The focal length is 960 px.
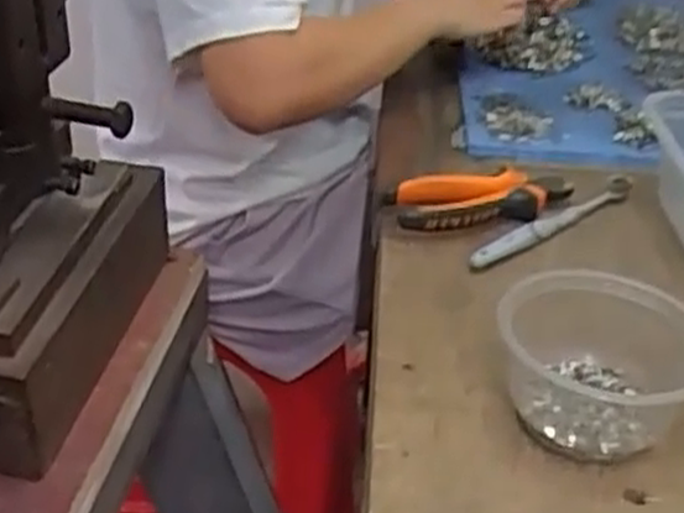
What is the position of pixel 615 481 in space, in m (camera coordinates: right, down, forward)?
(0.143, 0.118, 0.504)

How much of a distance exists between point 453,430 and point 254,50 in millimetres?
354

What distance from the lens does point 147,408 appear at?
2.045 ft

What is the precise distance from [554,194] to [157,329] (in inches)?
12.31

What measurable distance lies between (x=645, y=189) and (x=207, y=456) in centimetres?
42.3

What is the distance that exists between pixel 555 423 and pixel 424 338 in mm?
106

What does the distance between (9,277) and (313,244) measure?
0.46 meters

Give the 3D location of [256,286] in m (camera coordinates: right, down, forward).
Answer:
(-0.086, 0.030, 0.960)

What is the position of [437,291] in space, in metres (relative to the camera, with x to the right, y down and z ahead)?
(0.064, 0.023, 0.643)

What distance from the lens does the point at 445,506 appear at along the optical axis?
1.598ft

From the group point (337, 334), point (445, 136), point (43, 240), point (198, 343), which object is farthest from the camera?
point (337, 334)

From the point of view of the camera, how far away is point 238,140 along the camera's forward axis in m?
0.91

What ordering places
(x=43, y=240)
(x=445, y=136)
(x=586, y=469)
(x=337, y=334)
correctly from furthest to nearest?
1. (x=337, y=334)
2. (x=445, y=136)
3. (x=43, y=240)
4. (x=586, y=469)

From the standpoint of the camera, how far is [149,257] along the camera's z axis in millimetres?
702

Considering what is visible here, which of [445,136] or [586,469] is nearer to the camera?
[586,469]

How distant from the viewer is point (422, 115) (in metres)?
0.86

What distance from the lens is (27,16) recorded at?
0.50m

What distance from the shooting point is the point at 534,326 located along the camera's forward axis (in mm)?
576

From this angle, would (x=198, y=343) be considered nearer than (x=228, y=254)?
Yes

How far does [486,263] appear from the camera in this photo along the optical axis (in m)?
0.66

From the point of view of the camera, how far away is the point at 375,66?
78.1 cm

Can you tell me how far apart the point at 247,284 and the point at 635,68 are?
442mm

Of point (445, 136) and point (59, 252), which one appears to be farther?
point (445, 136)
